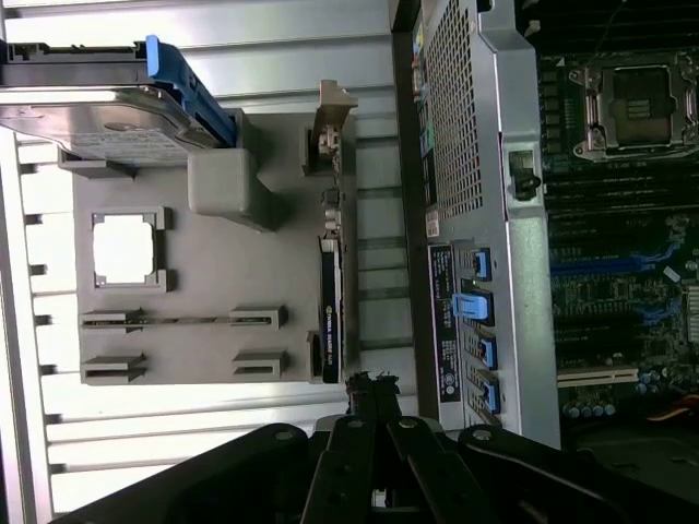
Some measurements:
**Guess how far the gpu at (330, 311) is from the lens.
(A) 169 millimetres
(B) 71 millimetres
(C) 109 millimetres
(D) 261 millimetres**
(D) 261 millimetres

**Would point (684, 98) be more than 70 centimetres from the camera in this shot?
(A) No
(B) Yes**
(A) No

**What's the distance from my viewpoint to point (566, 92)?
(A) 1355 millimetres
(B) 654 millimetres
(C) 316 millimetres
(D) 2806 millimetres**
(C) 316 millimetres

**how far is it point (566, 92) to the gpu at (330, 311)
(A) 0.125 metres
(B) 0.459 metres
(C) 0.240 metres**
(C) 0.240 metres

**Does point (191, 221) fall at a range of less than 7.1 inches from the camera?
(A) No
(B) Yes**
(A) No

